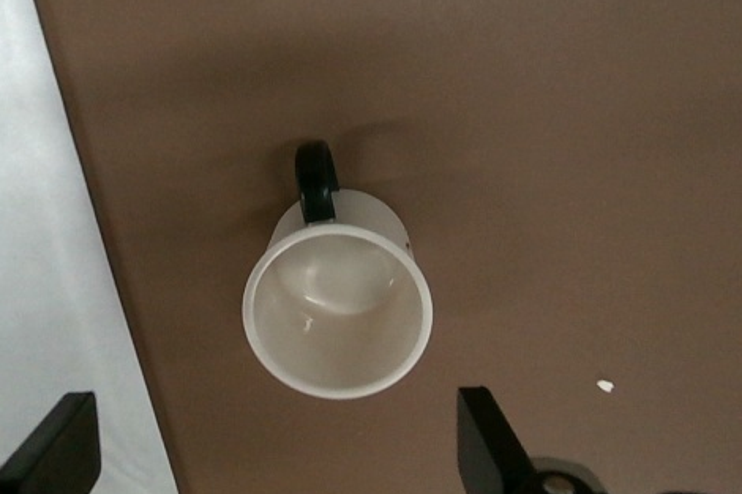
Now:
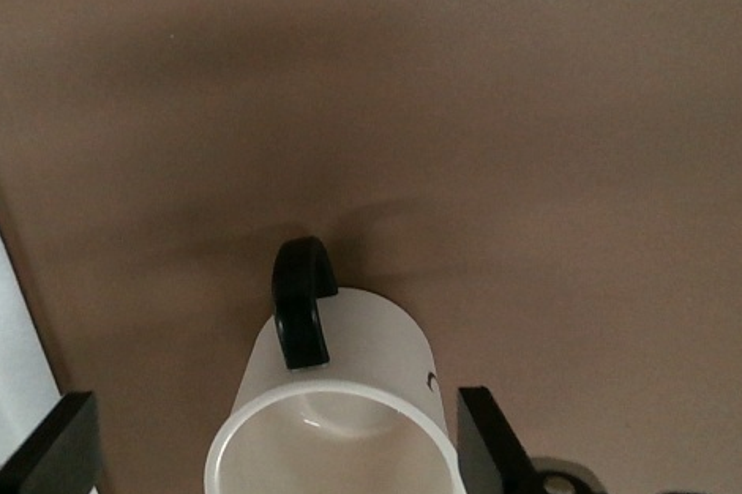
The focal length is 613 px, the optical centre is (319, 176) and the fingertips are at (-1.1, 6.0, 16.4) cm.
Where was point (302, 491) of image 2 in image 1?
[309, 341]
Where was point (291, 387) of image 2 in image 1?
[310, 230]
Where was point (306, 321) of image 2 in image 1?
[321, 187]
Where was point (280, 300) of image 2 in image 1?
[301, 177]
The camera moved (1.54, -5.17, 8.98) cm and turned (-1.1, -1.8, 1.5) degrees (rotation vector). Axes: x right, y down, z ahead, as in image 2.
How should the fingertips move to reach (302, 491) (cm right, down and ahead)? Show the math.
Same point in image 1: (309, 341)
Lens distortion: small
Corrected for the turn = (309, 341) rotated by (1.1, 1.8, -1.5) degrees = (332, 328)
Disparity in y = 328 - 491 = -163 px
Pixels from centre = 328 - 176 = 152 px
Depth = (focal length * move down - pixels from centre * move ahead) / disparity = (613 * (-5.17) - 152 * 8.98) / (-163) = (-3169.21 - 1364.96) / (-163) = -4534.17 / (-163) = 27.8 cm
Right of the camera = (x - centre x) * depth / focal length = (302 - 319) * 27.8 / 613 = -0.8 cm
Down from the camera = (y - centre y) * depth / focal length = (491 - 176) * 27.8 / 613 = 14.3 cm
From the fingertips = (right, down, depth) - fingertips = (-0.8, 14.3, 27.8) - (-1.1, 6.0, 16.4) = (0.3, 8.3, 11.4) cm
Between the fingers? no
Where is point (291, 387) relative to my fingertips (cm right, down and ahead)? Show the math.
Same point in image 1: (310, 230)
Lens distortion: small
Corrected for the turn = (310, 230) rotated by (1.1, 1.8, -1.5) degrees = (331, 218)
Disparity in y = 218 - 387 = -169 px
Pixels from centre = 218 - 176 = 42 px
Depth = (focal length * move down - pixels from centre * move ahead) / disparity = (613 * (-5.17) - 42 * 8.98) / (-169) = (-3169.21 - 377.16) / (-169) = -3546.37 / (-169) = 21.0 cm
Right of the camera = (x - centre x) * depth / focal length = (291 - 319) * 21.0 / 613 = -1.0 cm
Down from the camera = (y - centre y) * depth / focal length = (387 - 176) * 21.0 / 613 = 7.2 cm
From the fingertips = (right, down, depth) - fingertips = (-1.0, 7.2, 21.0) - (-1.1, 6.0, 16.4) = (0.1, 1.2, 4.6) cm
Between the fingers? no
